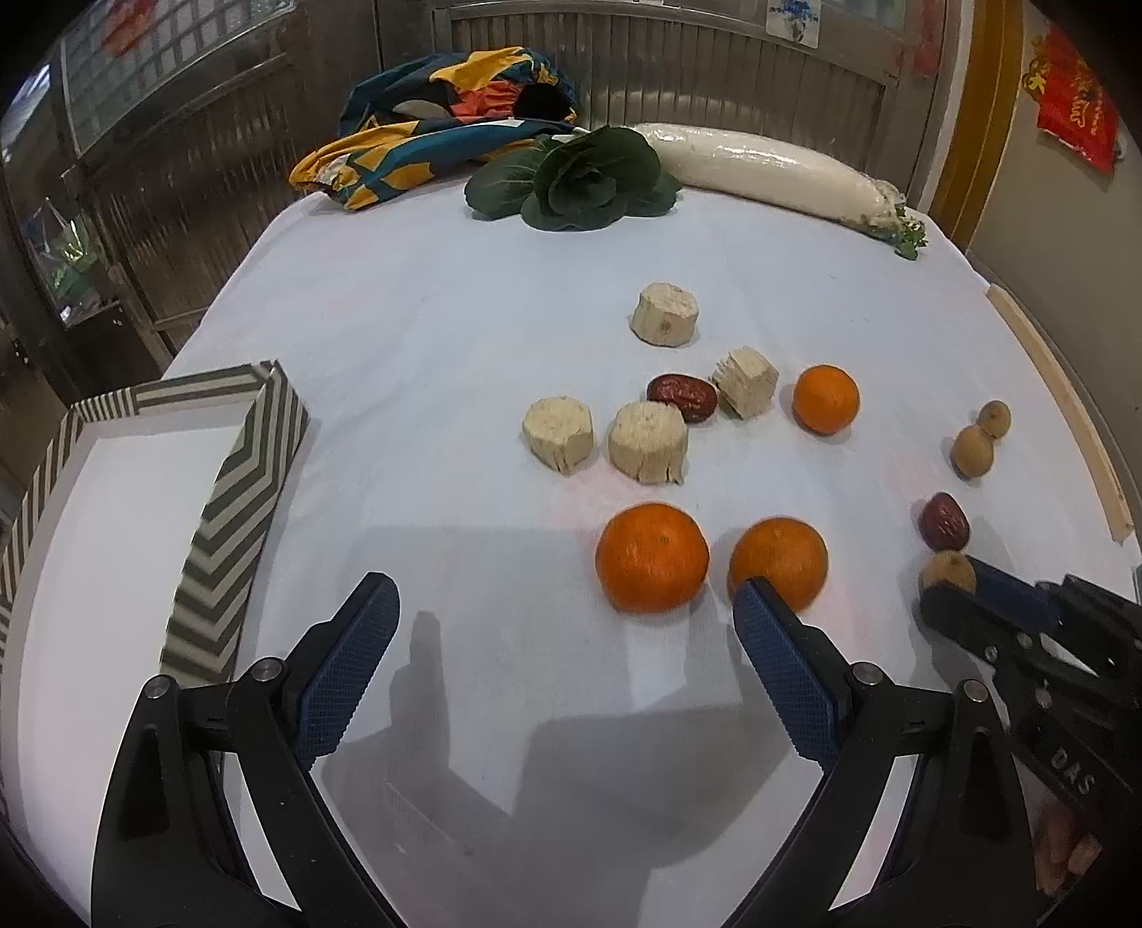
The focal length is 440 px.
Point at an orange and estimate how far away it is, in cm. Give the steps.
Position in the image: (652, 555)
Edge pixels: (600, 579), (702, 537)
Apparent size = √((702 − 600)² + (579 − 537)²) = 110 px
Actual size ≈ 3.2 cm
Distance = focal length × actual size ÷ apparent size = 440 × 3.2 ÷ 110 = 12.8 cm
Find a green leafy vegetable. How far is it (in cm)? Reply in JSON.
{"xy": [600, 178], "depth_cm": 29.6}
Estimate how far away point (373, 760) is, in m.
0.104
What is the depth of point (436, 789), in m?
0.100
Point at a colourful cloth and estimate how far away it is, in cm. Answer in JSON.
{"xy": [437, 111], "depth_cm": 37.4}
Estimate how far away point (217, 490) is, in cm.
11.6
